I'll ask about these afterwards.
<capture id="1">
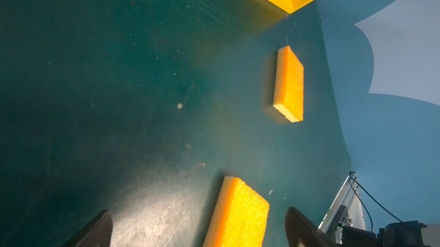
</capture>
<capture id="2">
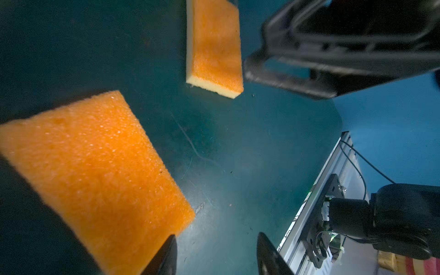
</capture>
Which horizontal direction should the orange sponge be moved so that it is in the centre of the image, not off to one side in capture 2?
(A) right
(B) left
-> A
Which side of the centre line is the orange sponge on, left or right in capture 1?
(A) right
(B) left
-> A
